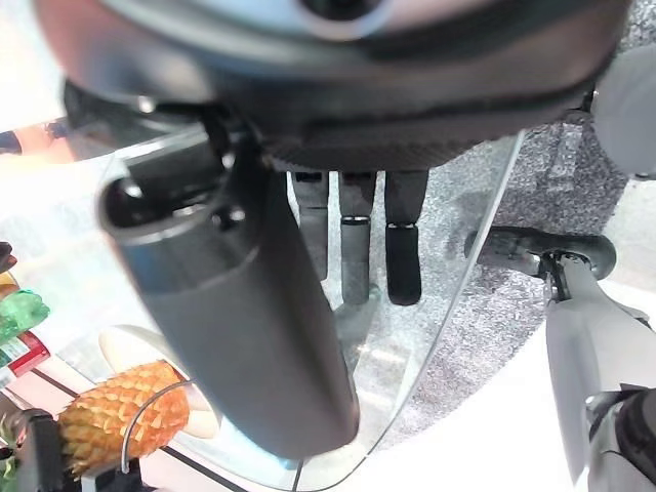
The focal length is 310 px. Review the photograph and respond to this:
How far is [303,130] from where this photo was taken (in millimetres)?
50

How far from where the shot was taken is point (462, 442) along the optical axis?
29.27 inches

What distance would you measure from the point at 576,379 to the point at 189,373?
29.1 cm

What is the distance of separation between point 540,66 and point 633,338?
315 millimetres

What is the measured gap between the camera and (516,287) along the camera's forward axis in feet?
1.75

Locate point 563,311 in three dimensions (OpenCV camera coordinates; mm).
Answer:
(239, 54, 308)

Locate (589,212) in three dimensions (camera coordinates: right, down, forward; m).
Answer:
(0.394, -0.066, 0.456)

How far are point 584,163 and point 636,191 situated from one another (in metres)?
0.08

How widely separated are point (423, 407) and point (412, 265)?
72.9 cm

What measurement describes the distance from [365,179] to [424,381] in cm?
68.9

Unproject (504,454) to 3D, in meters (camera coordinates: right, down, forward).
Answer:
(0.413, 0.454, 0.705)

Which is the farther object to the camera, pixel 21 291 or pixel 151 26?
pixel 21 291

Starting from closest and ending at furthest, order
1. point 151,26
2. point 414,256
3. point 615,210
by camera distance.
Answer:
point 151,26
point 414,256
point 615,210

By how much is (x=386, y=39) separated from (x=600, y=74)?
0.128ft

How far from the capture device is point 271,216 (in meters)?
0.05

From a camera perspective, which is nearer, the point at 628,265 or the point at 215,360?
the point at 215,360

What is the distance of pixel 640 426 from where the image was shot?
177mm

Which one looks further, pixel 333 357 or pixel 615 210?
pixel 615 210

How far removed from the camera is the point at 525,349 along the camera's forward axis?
0.57 meters

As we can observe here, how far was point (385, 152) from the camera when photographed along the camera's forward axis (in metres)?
0.06

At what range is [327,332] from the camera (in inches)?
2.93

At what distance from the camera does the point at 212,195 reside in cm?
4.8

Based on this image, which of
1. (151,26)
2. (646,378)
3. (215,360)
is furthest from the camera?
(646,378)
